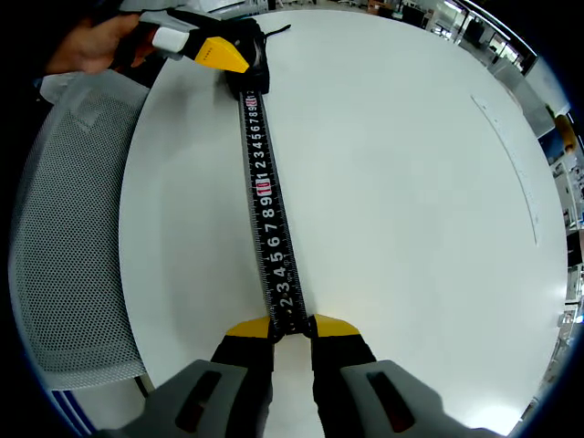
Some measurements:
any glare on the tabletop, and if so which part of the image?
Yes, bright glare at bottom right
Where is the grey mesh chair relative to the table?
The grey mesh chair is next to the white table, on the left side of the image.
Distance from pixel (264, 214) to the point located at (265, 196)?
Approx. 0.5 inches.
Looking at this photo, what's the depth of pixel (161, 274)?
Approx. 5.4 inches.
the depth at the point located at (265, 196)?
Approx. 5.2 inches.
Tell which is farther away: pixel (264, 214) or pixel (283, 171).
Pixel (283, 171).
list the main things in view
tape measure, white table, mesh chair, gripper jaws, a hand
